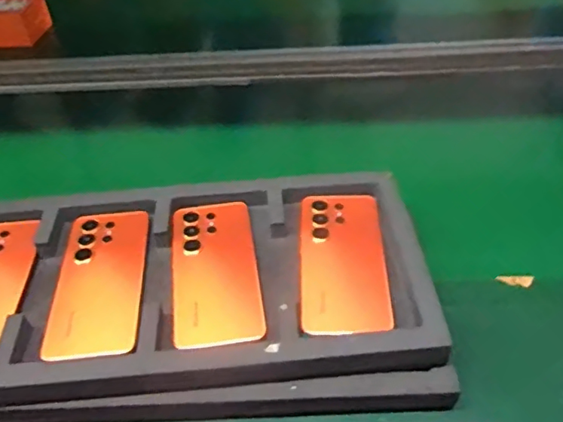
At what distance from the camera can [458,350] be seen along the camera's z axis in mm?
509

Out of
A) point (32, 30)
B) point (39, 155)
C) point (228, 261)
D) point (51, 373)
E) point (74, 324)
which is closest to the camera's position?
point (51, 373)

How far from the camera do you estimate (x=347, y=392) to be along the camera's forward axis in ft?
1.473

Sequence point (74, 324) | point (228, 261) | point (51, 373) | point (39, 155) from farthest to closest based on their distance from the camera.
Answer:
point (39, 155) → point (228, 261) → point (74, 324) → point (51, 373)

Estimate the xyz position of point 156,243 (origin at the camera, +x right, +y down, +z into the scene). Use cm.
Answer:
(-12.3, 3.2, 54.2)

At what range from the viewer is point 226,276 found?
0.511 m

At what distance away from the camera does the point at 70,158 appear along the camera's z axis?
0.795 meters

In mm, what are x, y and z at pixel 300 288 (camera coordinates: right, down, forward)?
(17, 70, 500)

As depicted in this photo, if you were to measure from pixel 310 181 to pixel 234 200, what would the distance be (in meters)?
0.083

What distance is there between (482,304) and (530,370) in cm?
7.6

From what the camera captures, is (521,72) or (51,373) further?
(521,72)

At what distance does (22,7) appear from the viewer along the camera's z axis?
99.0 cm

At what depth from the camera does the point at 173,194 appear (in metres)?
0.583

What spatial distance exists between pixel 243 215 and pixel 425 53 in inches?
19.37

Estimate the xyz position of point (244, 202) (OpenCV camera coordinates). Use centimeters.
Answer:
(-3.9, -0.9, 58.6)

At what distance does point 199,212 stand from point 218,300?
0.377 feet

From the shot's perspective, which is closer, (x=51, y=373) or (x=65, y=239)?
(x=51, y=373)

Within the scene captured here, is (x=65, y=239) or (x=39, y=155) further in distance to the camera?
(x=39, y=155)

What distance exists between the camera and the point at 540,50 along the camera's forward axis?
2.959ft

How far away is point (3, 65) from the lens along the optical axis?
93.2 cm

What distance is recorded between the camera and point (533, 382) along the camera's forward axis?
0.477m

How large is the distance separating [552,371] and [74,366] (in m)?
0.402

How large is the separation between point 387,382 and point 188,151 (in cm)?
46.0
